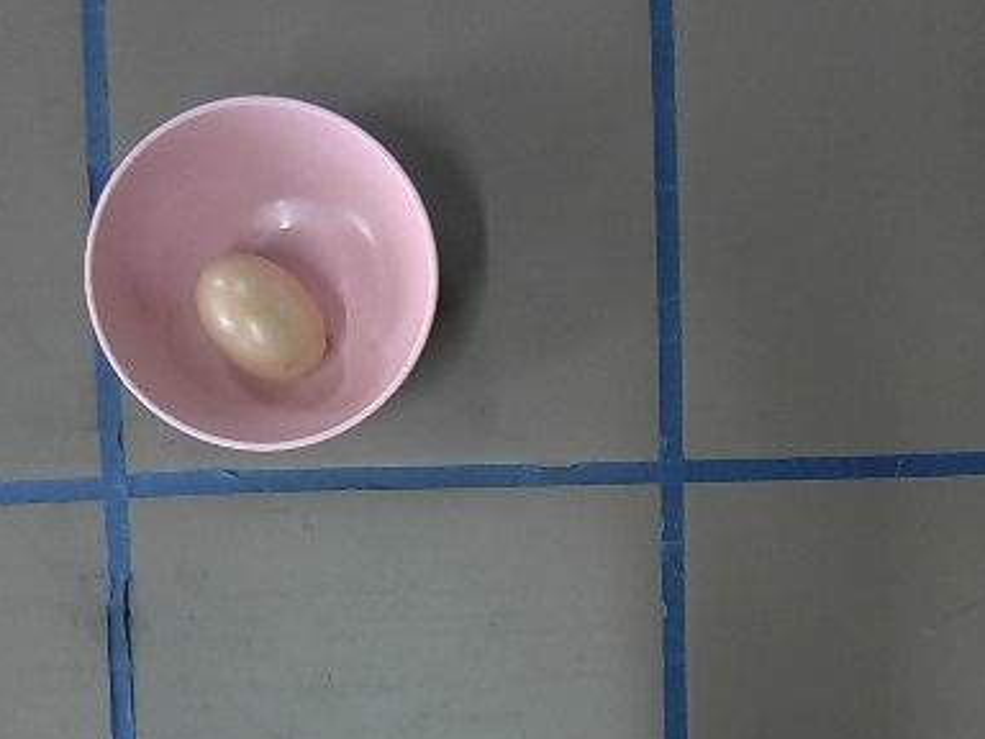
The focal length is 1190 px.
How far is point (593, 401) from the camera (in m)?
0.513
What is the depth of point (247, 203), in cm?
49.8
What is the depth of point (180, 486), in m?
0.515
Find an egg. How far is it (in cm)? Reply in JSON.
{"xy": [262, 322], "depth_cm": 47.9}
